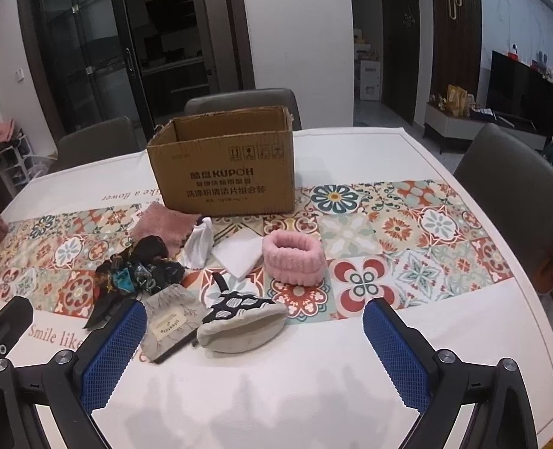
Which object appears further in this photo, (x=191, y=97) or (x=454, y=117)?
(x=191, y=97)

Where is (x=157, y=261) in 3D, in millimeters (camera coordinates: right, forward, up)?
(-174, 359, -55)

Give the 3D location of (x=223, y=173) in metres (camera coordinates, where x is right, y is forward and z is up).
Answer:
(-0.083, 0.404, 0.080)

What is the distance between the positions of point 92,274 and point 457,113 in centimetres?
275.7

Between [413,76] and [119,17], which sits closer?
[119,17]

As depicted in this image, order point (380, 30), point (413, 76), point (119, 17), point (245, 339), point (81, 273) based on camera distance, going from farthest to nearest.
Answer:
point (380, 30), point (413, 76), point (119, 17), point (81, 273), point (245, 339)

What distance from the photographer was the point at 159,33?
8.727ft

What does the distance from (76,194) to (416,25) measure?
3226mm

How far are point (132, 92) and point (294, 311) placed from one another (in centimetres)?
175.9

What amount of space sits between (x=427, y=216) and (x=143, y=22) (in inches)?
154.99

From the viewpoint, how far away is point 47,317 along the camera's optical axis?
30.3cm

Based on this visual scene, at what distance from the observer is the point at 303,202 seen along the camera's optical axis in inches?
19.22

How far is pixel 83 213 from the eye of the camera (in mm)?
522

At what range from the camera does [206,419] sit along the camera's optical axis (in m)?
0.222

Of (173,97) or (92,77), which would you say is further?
(173,97)

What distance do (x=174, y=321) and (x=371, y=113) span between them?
10.828 ft

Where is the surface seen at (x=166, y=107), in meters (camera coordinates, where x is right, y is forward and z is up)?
(-1.477, 3.147, 1.607)

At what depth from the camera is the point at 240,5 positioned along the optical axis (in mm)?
1048

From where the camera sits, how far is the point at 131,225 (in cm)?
47.1

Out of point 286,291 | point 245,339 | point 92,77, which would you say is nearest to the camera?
point 245,339

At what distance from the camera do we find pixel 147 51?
111.49 inches

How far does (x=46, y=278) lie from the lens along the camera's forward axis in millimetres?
367

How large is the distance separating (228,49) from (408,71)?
7.295 feet
